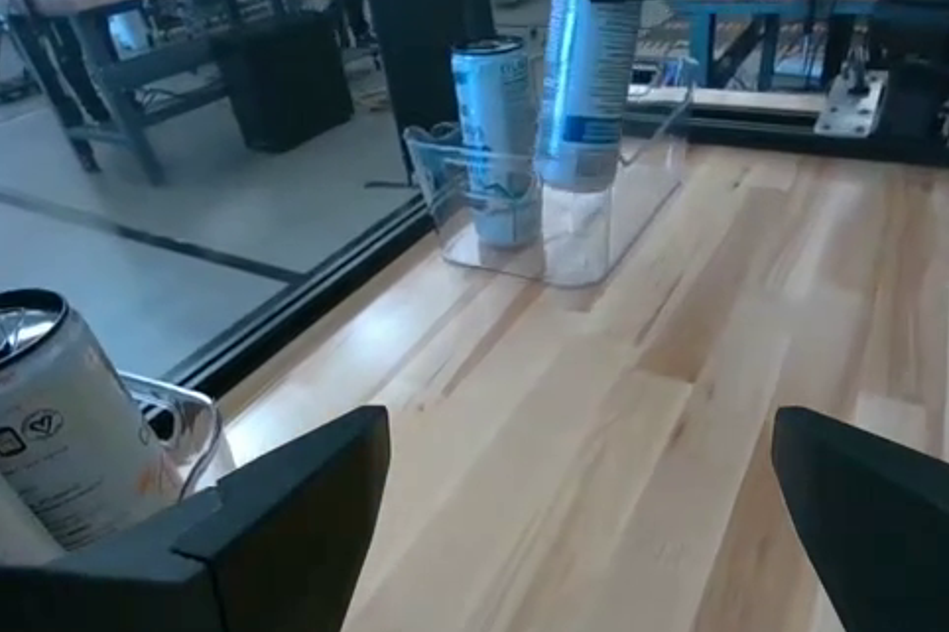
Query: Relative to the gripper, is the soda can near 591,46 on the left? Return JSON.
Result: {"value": false}
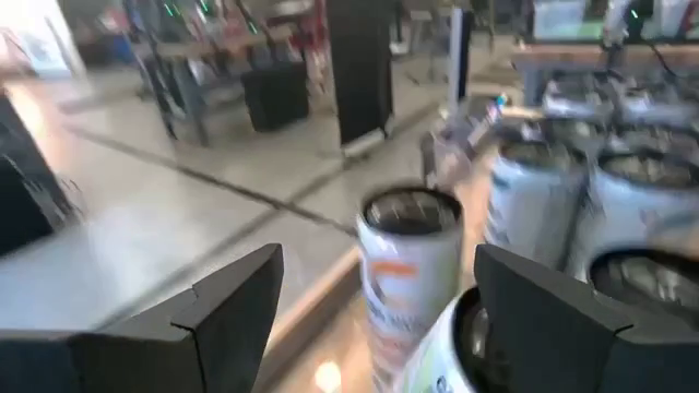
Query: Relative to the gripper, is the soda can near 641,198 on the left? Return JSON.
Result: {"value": false}
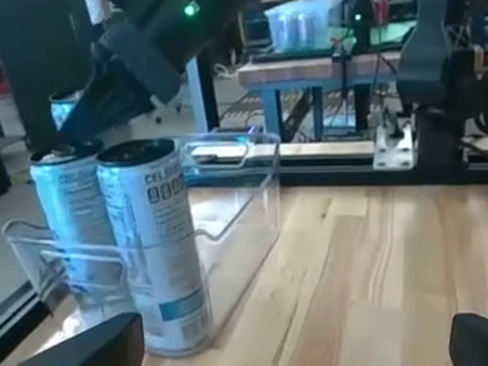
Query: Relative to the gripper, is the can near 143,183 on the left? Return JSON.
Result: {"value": true}
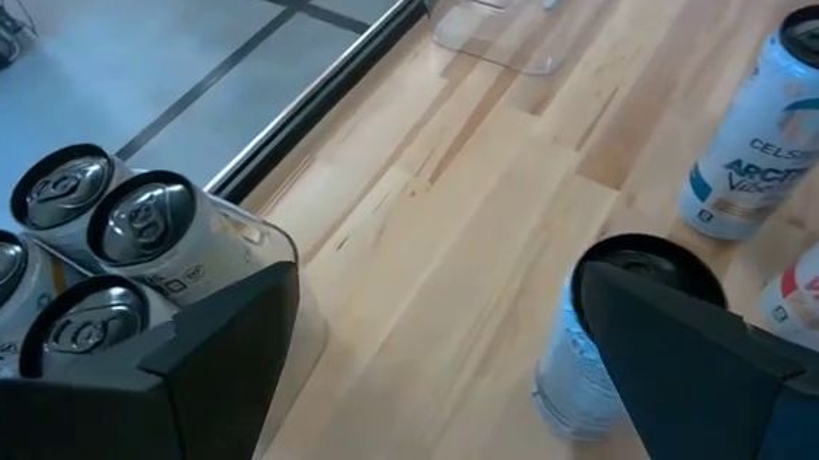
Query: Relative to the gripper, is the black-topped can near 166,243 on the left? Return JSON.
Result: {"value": true}
